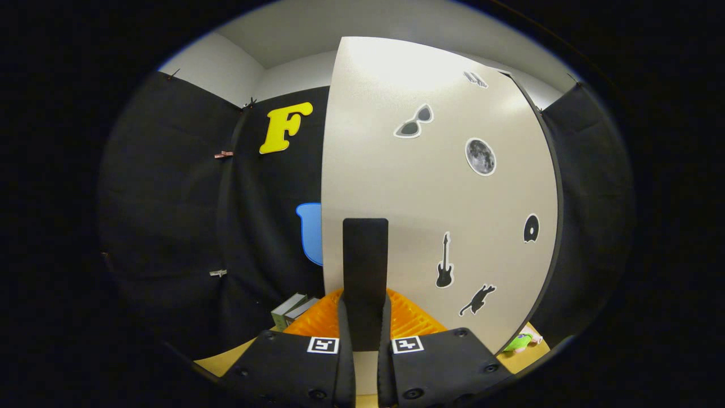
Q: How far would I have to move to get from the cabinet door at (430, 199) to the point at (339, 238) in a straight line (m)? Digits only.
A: 0.088
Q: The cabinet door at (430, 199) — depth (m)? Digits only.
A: 0.152
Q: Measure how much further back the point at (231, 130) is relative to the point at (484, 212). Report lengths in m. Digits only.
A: 0.647
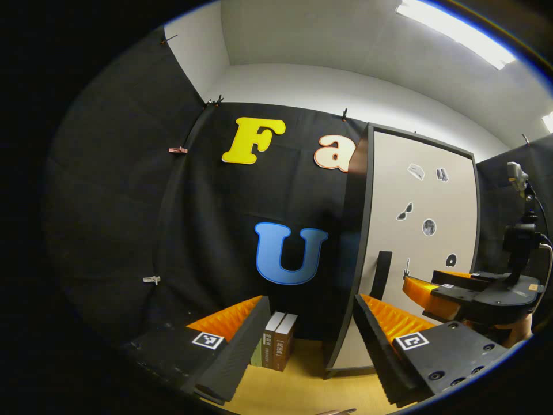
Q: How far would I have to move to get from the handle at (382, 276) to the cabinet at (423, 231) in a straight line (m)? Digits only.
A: 0.167
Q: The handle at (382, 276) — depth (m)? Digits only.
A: 0.336
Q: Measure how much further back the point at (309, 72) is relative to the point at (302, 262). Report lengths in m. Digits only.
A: 0.303
